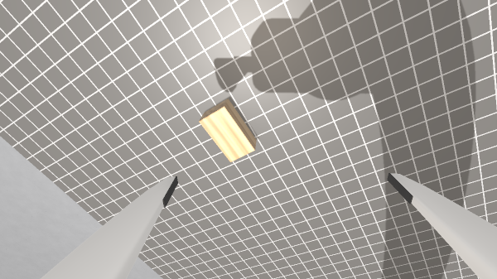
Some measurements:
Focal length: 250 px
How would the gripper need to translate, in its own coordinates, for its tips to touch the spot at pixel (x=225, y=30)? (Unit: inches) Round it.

left: 1, then up: 3, then forward: 4

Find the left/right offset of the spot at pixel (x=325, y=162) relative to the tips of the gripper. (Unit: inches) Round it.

right: 2

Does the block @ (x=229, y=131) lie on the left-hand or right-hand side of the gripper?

left

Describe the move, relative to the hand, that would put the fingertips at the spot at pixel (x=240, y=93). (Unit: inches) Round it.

left: 1, then up: 1, then forward: 4

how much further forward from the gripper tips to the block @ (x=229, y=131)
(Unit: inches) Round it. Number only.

3

